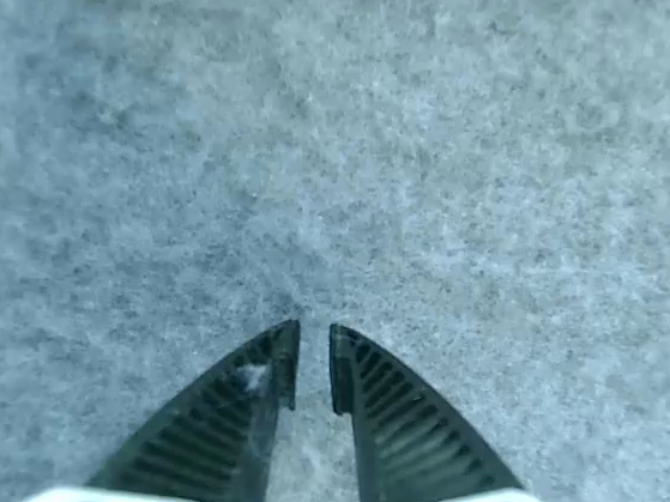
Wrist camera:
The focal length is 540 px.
**Question:** Farther one, the point at <150, 177> or the point at <104, 476>?
**Answer:** the point at <150, 177>

**Question:** I'd like to know the distance between the point at <312, 89> and the point at <104, 476>. Use mm.
**Answer:** 99 millimetres

**Question:** How far away from the viewer does the point at <312, 89> sit, in mm?
**Answer:** 140 millimetres

**Question:** How far is the point at <633, 89> from where the picture was taken, in mm?
**Answer:** 146 millimetres

**Question:** i need the depth for the point at <643, 395>
Use mm.
**Answer:** 139 millimetres

**Question:** If you stretched a string from the point at <633, 89> straight to the point at <150, 177>, how long would it be, in mm?
**Answer:** 131 millimetres

